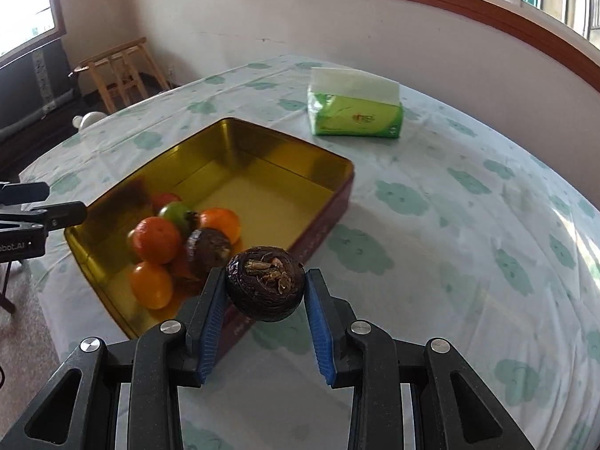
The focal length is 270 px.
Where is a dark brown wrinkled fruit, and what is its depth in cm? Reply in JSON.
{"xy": [264, 279], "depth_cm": 10.8}
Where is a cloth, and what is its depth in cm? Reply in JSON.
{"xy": [460, 239], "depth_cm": 23.1}
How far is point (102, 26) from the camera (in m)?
1.939
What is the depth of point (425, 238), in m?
0.238
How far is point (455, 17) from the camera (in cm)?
46.3
